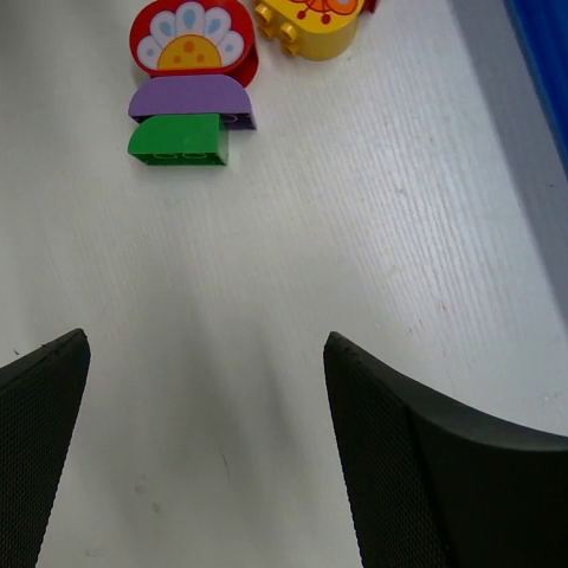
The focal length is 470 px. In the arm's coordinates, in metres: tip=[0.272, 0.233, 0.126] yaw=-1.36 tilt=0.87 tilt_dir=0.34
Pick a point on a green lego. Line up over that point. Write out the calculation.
Green lego: at (169, 139)
Where the gripper would land: (244, 315)
Error right in the image ≈ -0.035 m
Error up in the image ≈ 0.091 m
Image right, in the arm's axes = (cos(yaw), sin(yaw)) = (cos(-1.36), sin(-1.36)) = (0.209, -0.978)
Image up, in the arm's axes = (-sin(yaw), cos(yaw)) = (0.978, 0.209)
Move = error right · image right + error up · image up = -0.035 · (0.209, -0.978) + 0.091 · (0.978, 0.209) = (0.082, 0.053) m
New position = tip + move = (0.272, 0.233) + (0.082, 0.053) = (0.354, 0.286) m
Length of the move = √(0.082² + 0.053²) = 0.098 m
Lined up before the move (within 0.02 m)? 0.098 ≥ 0.02, so no
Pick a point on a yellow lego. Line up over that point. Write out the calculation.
Yellow lego: at (316, 30)
Where the gripper would land: (244, 315)
Error right in the image ≈ 0.037 m
Error up in the image ≈ 0.141 m
Image right, in the arm's axes = (cos(yaw), sin(yaw)) = (cos(-1.36), sin(-1.36)) = (0.209, -0.978)
Image up, in the arm's axes = (-sin(yaw), cos(yaw)) = (0.978, 0.209)
Move = error right · image right + error up · image up = 0.037 · (0.209, -0.978) + 0.141 · (0.978, 0.209) = (0.146, -0.007) m
New position = tip + move = (0.272, 0.233) + (0.146, -0.007) = (0.418, 0.226) m
Length of the move = √(0.146² + (-0.007)²) = 0.146 m
Lined up before the move (within 0.02 m)? 0.146 ≥ 0.02, so no
